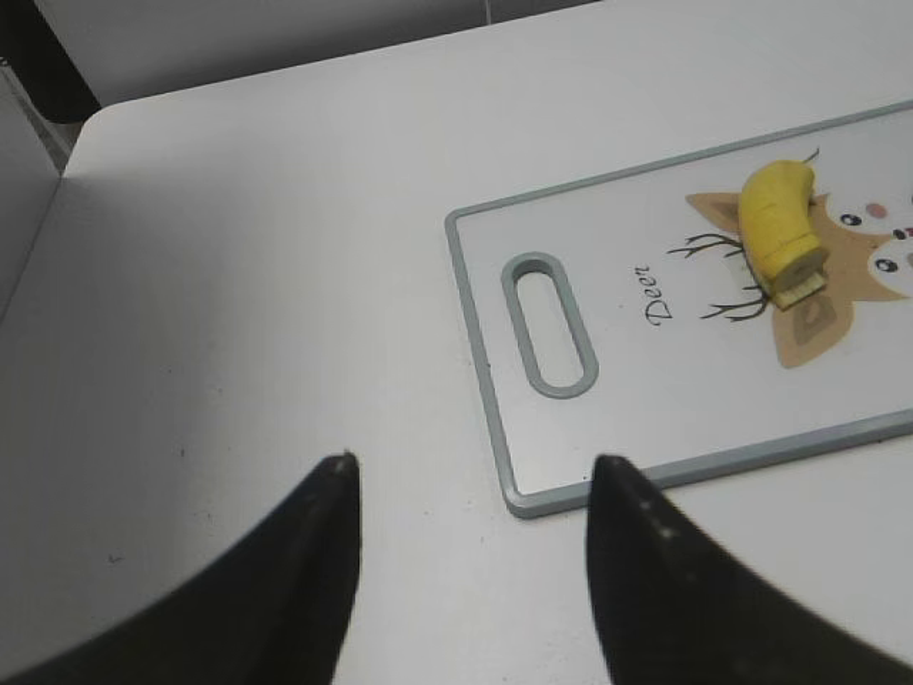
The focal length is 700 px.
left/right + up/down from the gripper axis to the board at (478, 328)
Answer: right: 0.7 centimeters, down: 7.5 centimeters
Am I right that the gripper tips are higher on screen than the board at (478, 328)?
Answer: no
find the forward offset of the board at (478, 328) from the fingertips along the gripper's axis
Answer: ~28.2 centimeters
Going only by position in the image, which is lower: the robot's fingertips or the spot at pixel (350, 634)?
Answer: the spot at pixel (350, 634)
